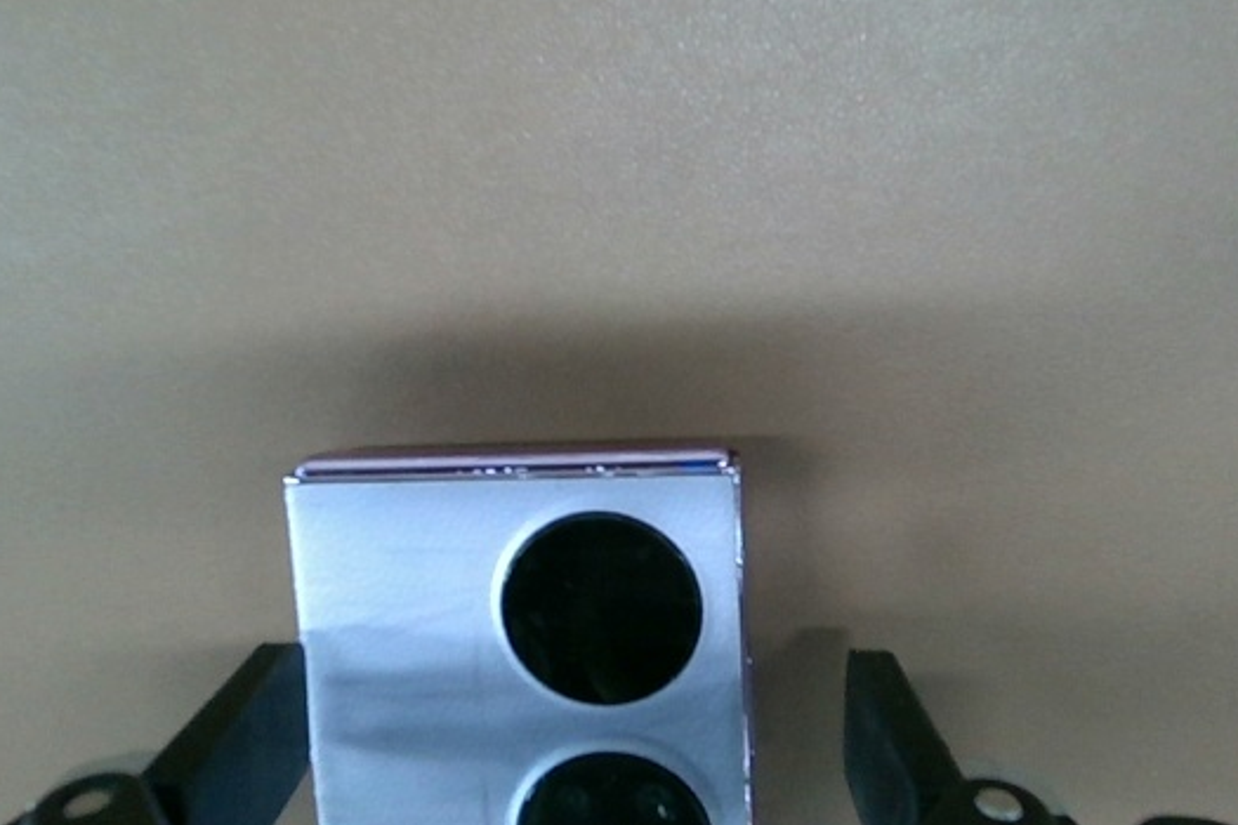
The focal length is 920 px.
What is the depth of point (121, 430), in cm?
16.5
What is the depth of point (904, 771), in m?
0.115
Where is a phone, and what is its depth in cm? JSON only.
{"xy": [522, 618], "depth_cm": 14.4}
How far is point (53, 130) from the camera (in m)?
0.159
